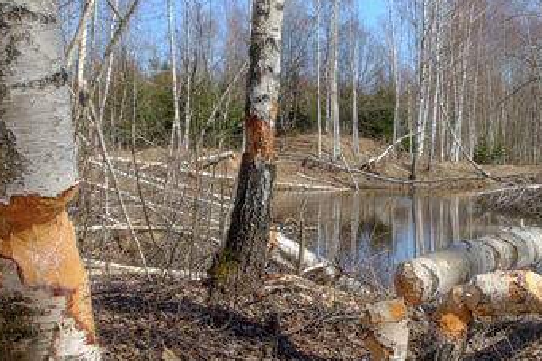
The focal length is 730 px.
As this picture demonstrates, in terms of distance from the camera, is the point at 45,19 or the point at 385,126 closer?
the point at 45,19

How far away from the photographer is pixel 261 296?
183 inches

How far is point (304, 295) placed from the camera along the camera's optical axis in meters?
4.77

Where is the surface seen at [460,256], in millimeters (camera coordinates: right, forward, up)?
(762, 2848, -306)

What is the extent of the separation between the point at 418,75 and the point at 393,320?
73.2 ft

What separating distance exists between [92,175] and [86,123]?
1193 mm

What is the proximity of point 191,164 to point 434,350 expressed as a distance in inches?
145

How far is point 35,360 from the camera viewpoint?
2199mm

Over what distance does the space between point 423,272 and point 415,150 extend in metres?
24.9

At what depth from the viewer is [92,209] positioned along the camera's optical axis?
6690 mm

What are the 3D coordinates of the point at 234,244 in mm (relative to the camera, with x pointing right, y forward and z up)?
(-222, 4767, -416)

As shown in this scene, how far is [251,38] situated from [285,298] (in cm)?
171

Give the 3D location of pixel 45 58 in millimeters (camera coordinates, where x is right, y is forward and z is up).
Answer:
(-618, 2185, 336)

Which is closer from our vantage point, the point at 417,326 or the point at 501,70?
the point at 417,326

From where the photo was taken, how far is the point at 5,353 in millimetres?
2221

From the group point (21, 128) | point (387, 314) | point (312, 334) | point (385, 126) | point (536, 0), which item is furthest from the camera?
point (385, 126)

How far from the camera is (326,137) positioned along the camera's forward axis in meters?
29.8

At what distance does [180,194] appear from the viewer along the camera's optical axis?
240 inches

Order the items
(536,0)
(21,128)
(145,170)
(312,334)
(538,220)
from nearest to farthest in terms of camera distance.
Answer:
1. (21,128)
2. (312,334)
3. (145,170)
4. (538,220)
5. (536,0)

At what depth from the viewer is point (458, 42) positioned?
1048 inches

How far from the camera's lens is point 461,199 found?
21401mm

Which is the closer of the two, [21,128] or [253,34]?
[21,128]

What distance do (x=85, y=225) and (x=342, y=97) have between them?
28775 mm
